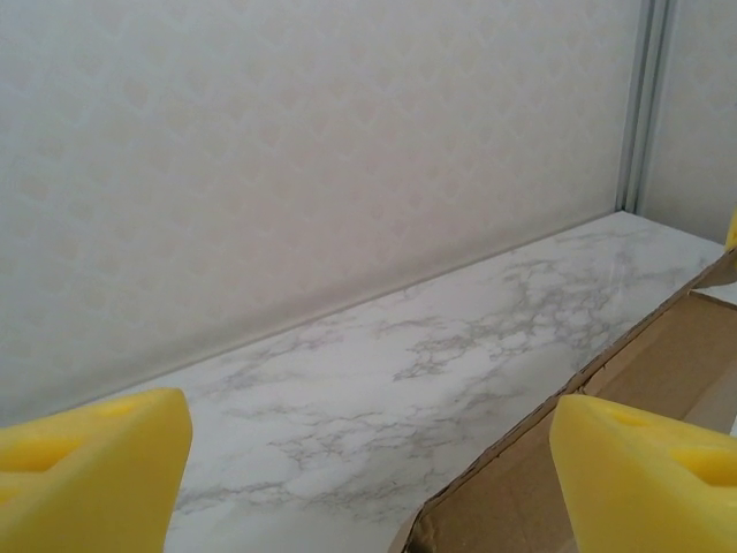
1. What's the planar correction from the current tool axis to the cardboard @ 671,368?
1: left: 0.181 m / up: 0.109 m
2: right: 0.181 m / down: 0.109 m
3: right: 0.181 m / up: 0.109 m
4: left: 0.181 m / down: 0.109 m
2
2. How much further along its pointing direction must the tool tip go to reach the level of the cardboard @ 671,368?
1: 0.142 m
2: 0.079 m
1
